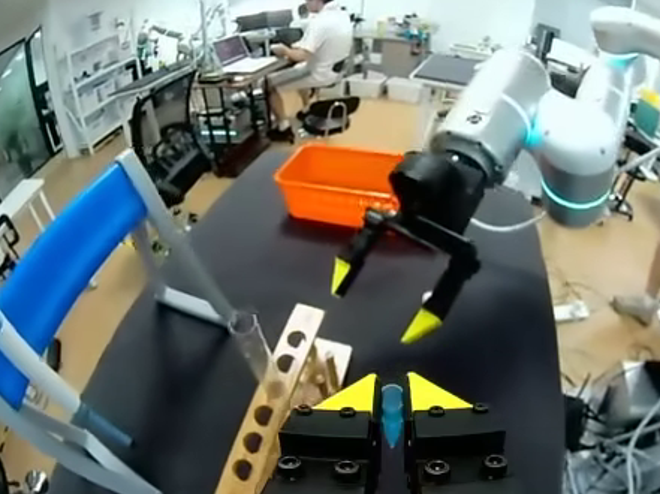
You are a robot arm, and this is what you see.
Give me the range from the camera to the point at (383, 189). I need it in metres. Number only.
0.649

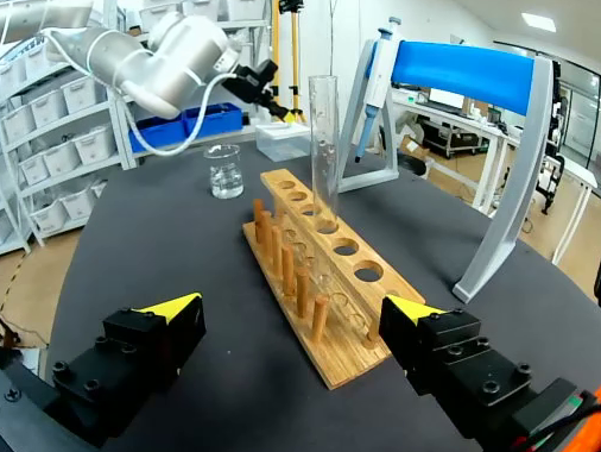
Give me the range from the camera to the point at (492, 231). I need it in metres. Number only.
0.202

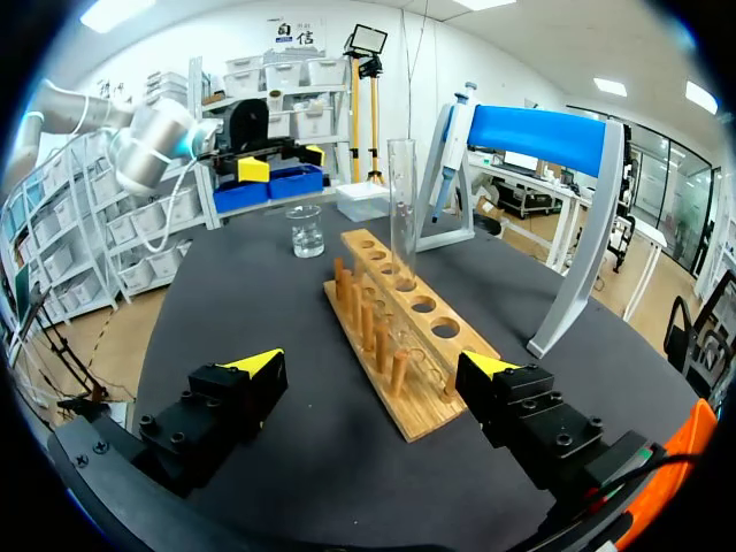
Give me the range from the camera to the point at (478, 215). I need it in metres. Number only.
1.833

